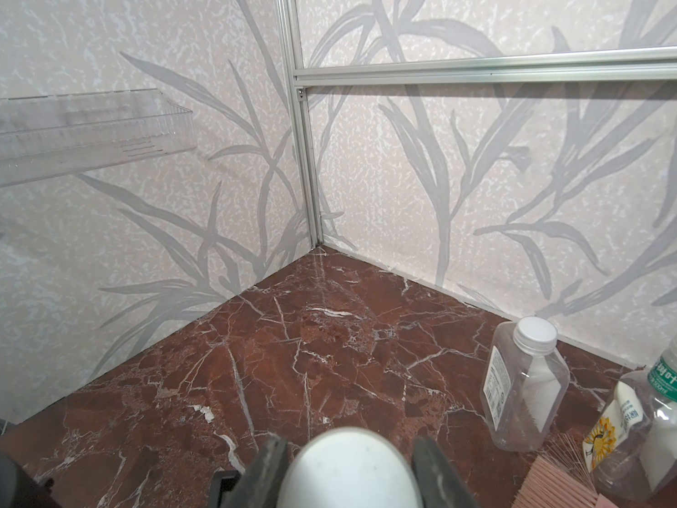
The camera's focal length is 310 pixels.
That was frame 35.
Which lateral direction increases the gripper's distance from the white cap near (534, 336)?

left

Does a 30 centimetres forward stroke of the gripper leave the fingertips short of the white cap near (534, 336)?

no

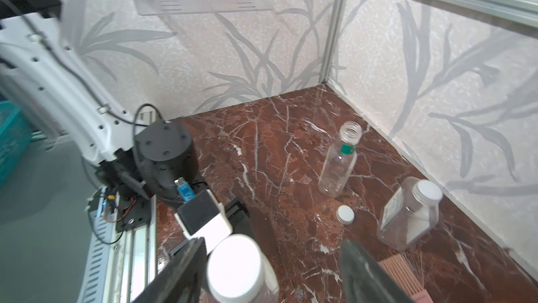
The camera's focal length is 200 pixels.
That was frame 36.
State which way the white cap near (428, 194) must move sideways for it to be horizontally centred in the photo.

left

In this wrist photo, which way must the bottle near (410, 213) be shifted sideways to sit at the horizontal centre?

left

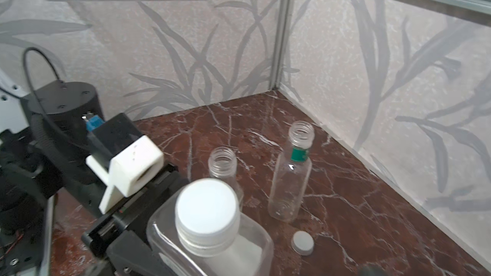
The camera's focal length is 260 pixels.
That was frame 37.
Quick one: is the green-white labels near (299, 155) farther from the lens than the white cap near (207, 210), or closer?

farther

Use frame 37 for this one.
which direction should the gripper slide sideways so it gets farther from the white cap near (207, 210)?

right

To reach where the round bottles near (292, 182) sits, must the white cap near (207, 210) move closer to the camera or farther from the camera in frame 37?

farther

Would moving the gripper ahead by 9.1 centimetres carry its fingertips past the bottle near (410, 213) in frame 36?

no

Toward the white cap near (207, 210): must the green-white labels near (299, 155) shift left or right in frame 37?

left

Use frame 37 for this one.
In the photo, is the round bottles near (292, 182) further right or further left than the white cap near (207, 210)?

right

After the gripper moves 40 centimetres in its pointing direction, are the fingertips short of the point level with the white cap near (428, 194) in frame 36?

no

